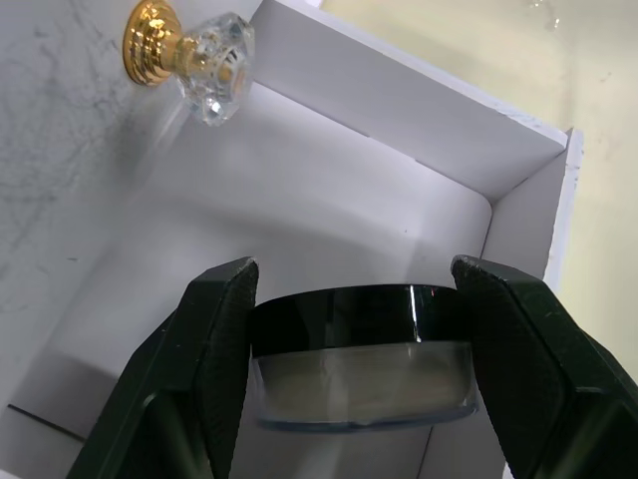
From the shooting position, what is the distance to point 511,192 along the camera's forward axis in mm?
146

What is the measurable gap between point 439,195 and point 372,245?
35mm

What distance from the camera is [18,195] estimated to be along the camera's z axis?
0.06 meters

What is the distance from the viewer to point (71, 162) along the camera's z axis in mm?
66

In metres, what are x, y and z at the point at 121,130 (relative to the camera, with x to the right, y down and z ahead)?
(-0.038, -0.021, 0.075)

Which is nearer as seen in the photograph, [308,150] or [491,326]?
[491,326]

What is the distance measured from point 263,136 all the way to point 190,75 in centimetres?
9.0

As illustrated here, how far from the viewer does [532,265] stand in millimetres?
113

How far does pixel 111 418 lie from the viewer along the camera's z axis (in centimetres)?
5.4

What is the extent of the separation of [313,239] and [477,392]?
81 mm

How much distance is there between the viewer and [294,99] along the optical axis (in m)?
0.15

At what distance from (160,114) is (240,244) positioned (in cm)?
6.4

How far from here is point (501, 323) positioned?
7.3 cm

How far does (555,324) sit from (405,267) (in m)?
0.08

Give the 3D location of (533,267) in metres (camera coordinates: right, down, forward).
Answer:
(0.062, 0.008, 0.112)

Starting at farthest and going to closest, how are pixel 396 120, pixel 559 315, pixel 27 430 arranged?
pixel 396 120
pixel 27 430
pixel 559 315

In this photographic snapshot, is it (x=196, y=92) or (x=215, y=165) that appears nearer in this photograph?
(x=196, y=92)

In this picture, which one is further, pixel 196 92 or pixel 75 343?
pixel 75 343

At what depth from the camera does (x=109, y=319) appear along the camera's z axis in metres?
0.13

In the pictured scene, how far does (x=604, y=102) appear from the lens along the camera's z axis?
21.5 cm

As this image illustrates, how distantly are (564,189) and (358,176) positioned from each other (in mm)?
70

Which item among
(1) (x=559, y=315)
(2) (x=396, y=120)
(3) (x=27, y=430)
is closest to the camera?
(1) (x=559, y=315)

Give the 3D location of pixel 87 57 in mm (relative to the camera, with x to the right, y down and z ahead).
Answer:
(-37, -29, 61)
